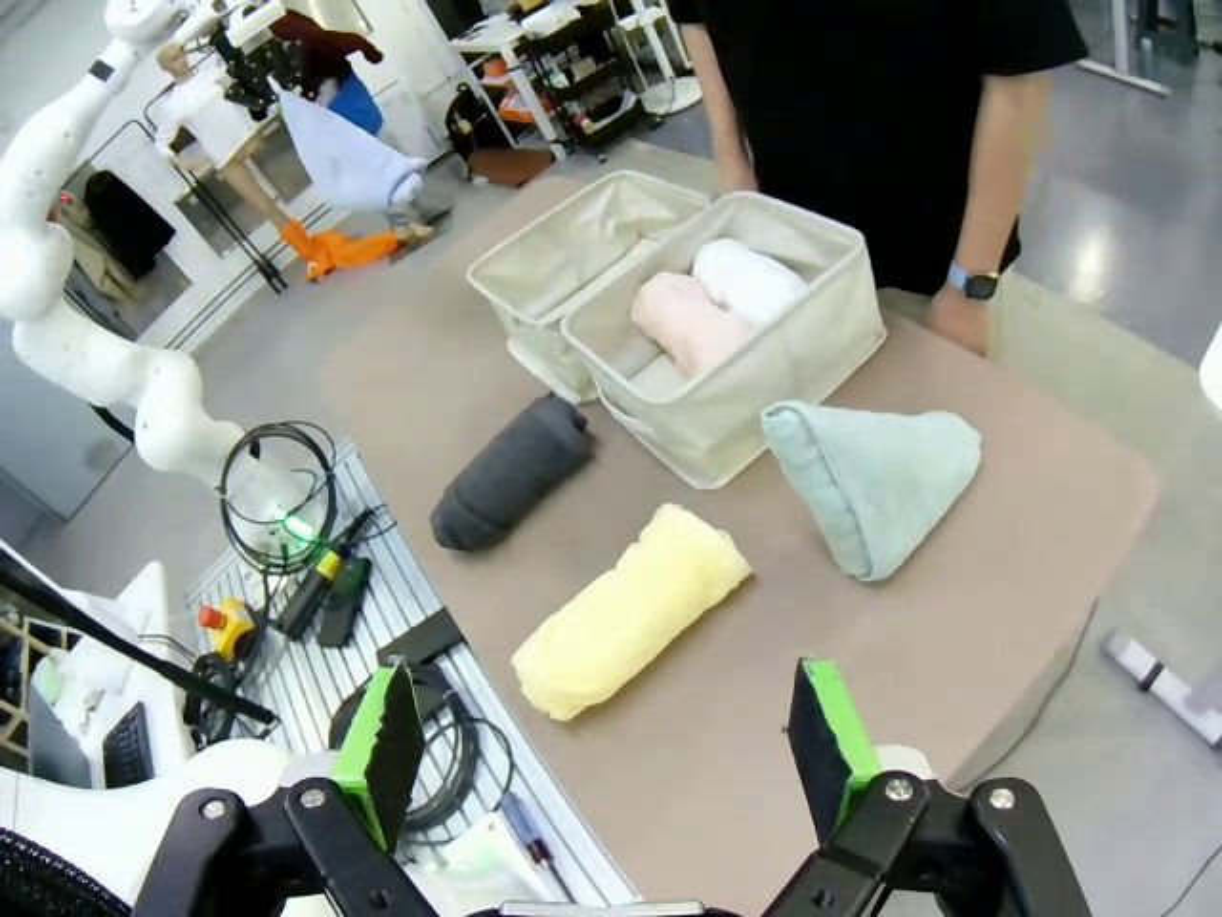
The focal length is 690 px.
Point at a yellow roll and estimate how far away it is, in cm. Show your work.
Pixel: (684, 564)
Edges: (537, 705), (716, 530)
Size in the image = sqrt((716 - 537)^2 + (705 - 530)^2) = 250 px
Real size ≈ 21.7 cm
Depth = focal length * real size / size in the image = 690 * 21.7 / 250 = 59.9 cm
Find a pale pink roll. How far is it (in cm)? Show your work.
Pixel: (676, 310)
Edges: (660, 346), (709, 297)
Size in the image = sqrt((709 - 660)^2 + (346 - 297)^2) = 69 px
Real size ≈ 7.7 cm
Depth = focal length * real size / size in the image = 690 * 7.7 / 69 = 77.0 cm
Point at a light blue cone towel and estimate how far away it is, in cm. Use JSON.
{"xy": [875, 476], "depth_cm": 50.2}
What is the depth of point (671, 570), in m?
0.591
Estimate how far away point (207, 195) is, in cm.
335.8
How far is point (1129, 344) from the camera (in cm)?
148.3
